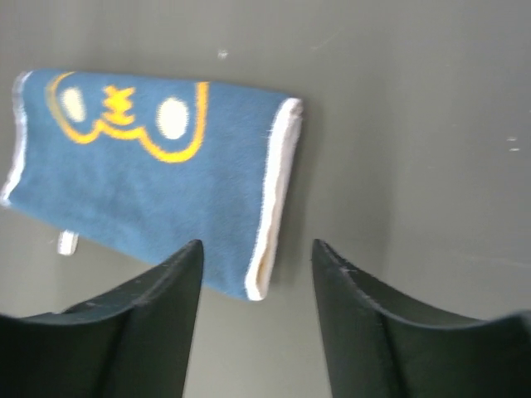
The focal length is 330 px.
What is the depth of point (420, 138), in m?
0.174
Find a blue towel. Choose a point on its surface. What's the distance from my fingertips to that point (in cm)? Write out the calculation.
Where the fingertips would meet: pixel (257, 245), depth ~ 14.9 cm
Blue towel: pixel (141, 165), depth ~ 23.2 cm
Ahead = object depth - fingertip depth = 23.2 - 14.9 = 8.3 cm
Right of the fingertips ~ -8.5 cm
Down from the fingertips ~ -4.6 cm
Distance = sqrt(ahead**2 + right**2 + down**2) = sqrt(8.3**2 + (-8.5)**2 + (-4.6)**2) = 12.7 cm
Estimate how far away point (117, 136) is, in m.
0.239
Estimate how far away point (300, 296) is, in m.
0.203
